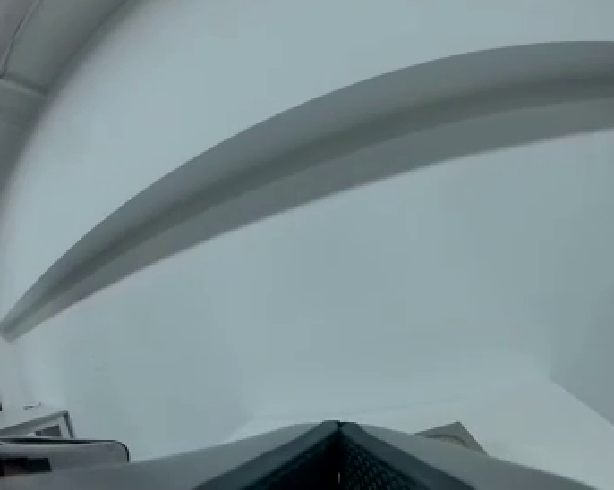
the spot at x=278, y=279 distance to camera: 73.0cm
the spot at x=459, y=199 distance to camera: 57.1cm
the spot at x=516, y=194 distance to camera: 51.6cm
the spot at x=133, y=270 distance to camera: 101.4cm
